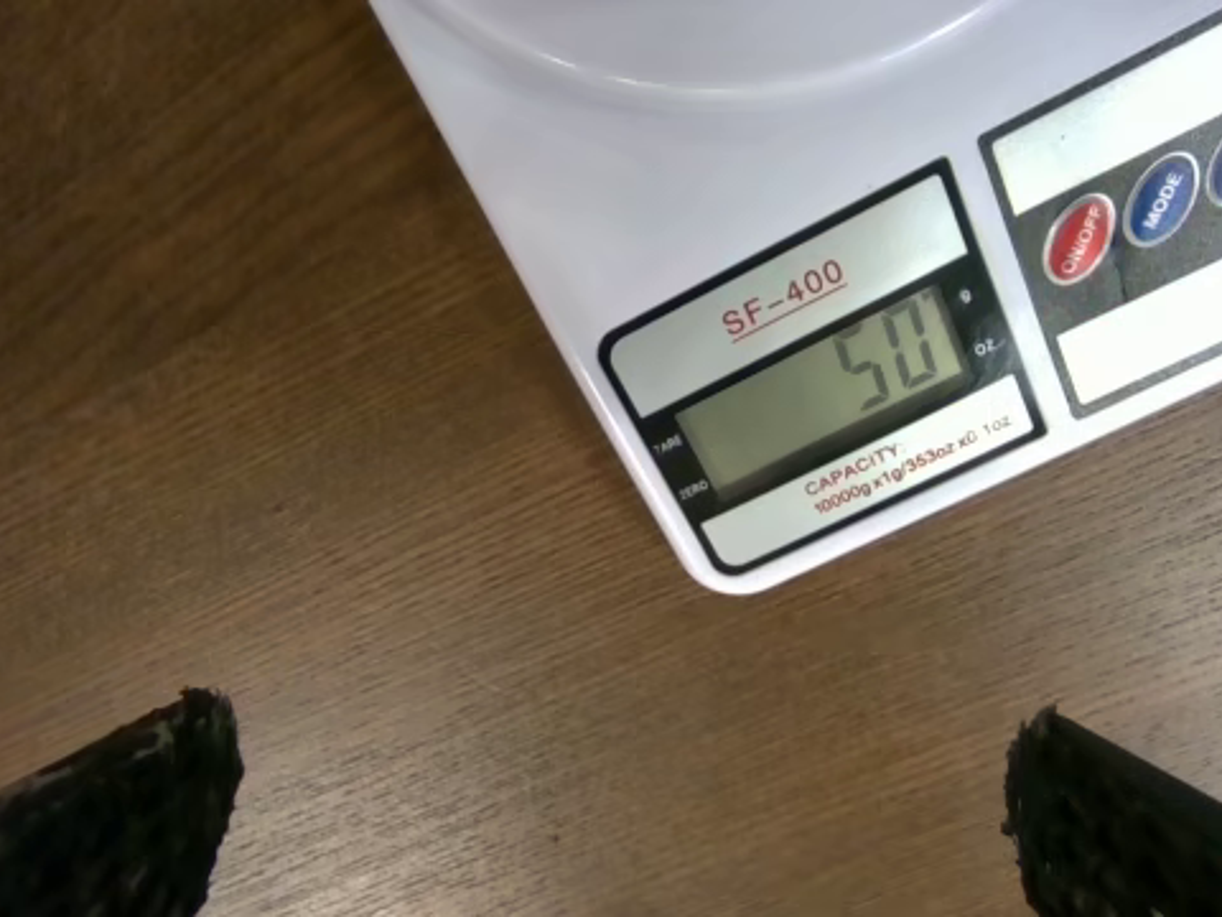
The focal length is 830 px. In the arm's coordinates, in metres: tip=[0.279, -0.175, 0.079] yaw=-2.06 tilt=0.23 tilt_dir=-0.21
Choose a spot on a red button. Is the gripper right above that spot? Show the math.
Red button: pixel (1080, 238)
Going straight down, the gripper lands at: (657, 546)
Error right in the picture ≈ 0.072 m
Error up in the picture ≈ 0.060 m
Picture right, in the arm's axes = (cos(yaw), sin(yaw)) = (cos(-2.06), sin(-2.06)) = (-0.470, -0.883)
Picture up, in the arm's axes = (-sin(yaw), cos(yaw)) = (0.883, -0.470)
Move = error right · picture right + error up · picture up = 0.072 · (-0.470, -0.883) + 0.060 · (0.883, -0.470) = (0.019, -0.092) m
Goal = tip + move = (0.279, -0.175) + (0.019, -0.092) = (0.298, -0.267) m
Distance to move = √(0.019² + (-0.092)²) = 0.094 m
Lined up (within 0.02 m)? 0.094 ≥ 0.02, so no
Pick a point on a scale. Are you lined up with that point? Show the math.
Scale: pixel (910, 233)
Going straight down, the gripper lands at: (657, 546)
Error right in the picture ≈ 0.043 m
Error up in the picture ≈ 0.060 m
Picture right, in the arm's axes = (cos(yaw), sin(yaw)) = (cos(-2.06), sin(-2.06)) = (-0.470, -0.883)
Picture up, in the arm's axes = (-sin(yaw), cos(yaw)) = (0.883, -0.470)
Move = error right · picture right + error up · picture up = 0.043 · (-0.470, -0.883) + 0.060 · (0.883, -0.470) = (0.033, -0.066) m
Goal = tip + move = (0.279, -0.175) + (0.033, -0.066) = (0.312, -0.241) m
Distance to move = √(0.033² + (-0.066)²) = 0.074 m
Lined up (within 0.02 m)? 0.074 ≥ 0.02, so no
